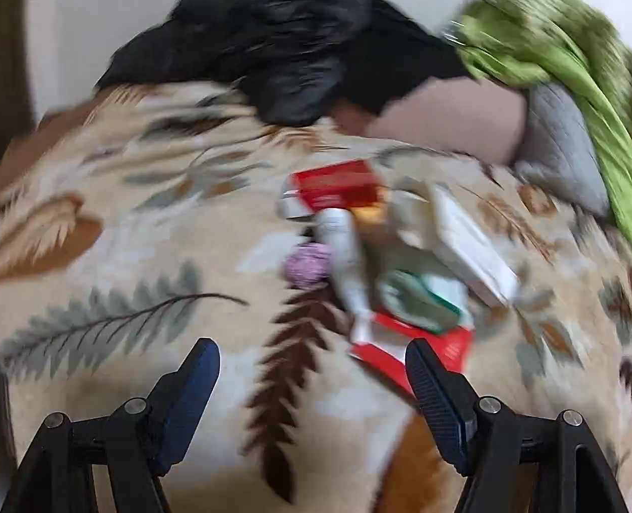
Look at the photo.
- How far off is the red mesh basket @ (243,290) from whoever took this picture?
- I can't find the red mesh basket in this picture.
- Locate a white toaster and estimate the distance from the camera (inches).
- I can't spot any white toaster.
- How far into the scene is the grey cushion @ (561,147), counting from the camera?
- 18.6 in
